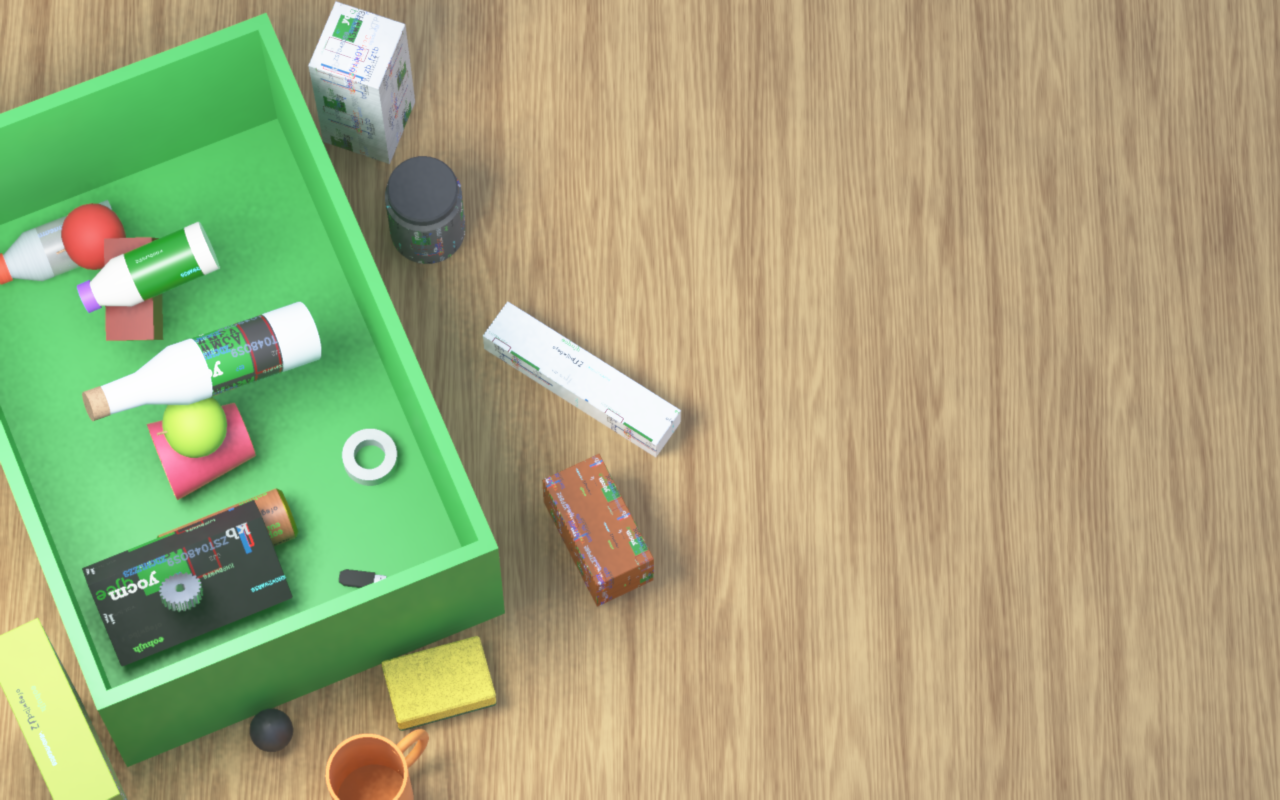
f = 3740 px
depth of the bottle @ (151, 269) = 3.6 m
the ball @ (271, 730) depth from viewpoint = 3.6 m
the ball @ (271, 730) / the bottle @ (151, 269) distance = 0.5 m
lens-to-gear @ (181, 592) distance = 3.6 m
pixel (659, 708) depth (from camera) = 3.7 m
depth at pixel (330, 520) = 3.7 m
